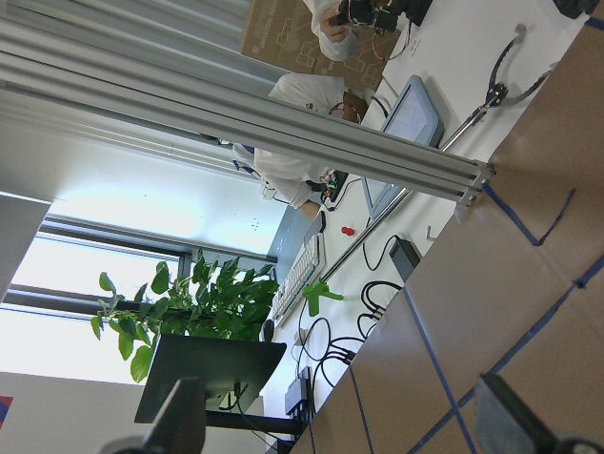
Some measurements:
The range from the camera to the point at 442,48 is 98.0 centimetres.
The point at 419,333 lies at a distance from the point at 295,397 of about 68.7 centimetres.
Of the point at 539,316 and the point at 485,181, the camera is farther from the point at 485,181.
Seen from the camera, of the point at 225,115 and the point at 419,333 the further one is the point at 419,333.
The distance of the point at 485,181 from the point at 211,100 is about 39.6 centimetres.
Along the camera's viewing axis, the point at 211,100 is 51.5 centimetres out.
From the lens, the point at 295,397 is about 129.3 centimetres away.
